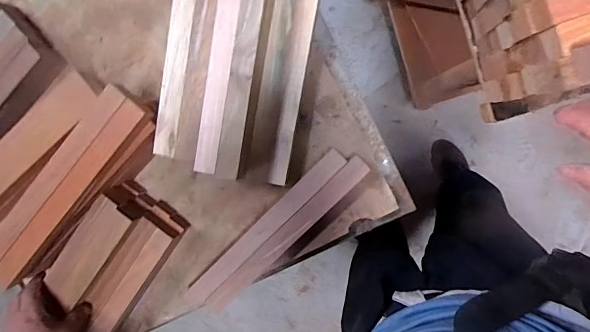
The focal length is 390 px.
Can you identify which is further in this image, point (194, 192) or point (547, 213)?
point (547, 213)

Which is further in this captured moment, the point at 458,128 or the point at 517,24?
the point at 458,128

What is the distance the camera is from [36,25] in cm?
59.8

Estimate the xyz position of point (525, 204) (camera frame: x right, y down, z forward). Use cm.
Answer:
(73.6, 12.2, 124.2)

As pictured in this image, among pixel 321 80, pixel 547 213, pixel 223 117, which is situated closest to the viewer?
pixel 223 117

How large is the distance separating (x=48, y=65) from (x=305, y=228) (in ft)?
1.544

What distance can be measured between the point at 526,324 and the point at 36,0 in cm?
77.9

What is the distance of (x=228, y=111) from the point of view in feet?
1.668

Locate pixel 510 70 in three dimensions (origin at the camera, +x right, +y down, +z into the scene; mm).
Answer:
(255, -113, 459)

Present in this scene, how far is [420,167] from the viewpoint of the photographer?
1.265 m

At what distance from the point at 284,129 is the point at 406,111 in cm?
81.0

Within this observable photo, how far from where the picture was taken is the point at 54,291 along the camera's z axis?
21.61 inches

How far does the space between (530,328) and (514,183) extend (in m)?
1.011

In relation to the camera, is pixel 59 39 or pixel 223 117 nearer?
pixel 223 117

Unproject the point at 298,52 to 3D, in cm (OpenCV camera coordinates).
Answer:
(0.5, -16.0, 54.8)

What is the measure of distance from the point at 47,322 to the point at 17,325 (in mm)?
34

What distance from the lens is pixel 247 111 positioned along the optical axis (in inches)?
20.05

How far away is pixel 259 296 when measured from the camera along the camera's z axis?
4.492 feet

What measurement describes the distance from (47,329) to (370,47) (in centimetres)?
108.9

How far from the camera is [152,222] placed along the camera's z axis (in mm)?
565

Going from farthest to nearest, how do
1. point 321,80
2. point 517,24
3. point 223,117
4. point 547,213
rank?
point 547,213 → point 321,80 → point 223,117 → point 517,24

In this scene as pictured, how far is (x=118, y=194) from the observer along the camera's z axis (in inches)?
22.23

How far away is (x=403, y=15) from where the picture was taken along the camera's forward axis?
1048 millimetres
